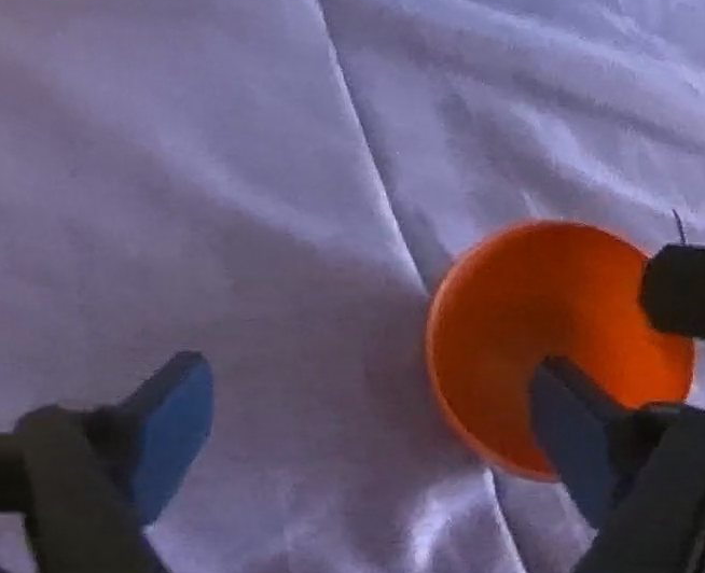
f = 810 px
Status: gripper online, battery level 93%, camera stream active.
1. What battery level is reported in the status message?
The reported battery level is 93%.
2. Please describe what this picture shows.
The picture shows an orange bowl resting on a wrinkled, pale purple cloth, with the dark fingers of a gripper visible at the lower edges.
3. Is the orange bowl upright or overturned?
The orange bowl is upright, with its open side facing the camera.
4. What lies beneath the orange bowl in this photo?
A pale purple cloth.
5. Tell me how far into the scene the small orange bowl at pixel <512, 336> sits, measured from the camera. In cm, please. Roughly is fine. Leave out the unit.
20
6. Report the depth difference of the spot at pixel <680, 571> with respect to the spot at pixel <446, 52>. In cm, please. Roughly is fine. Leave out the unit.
-20
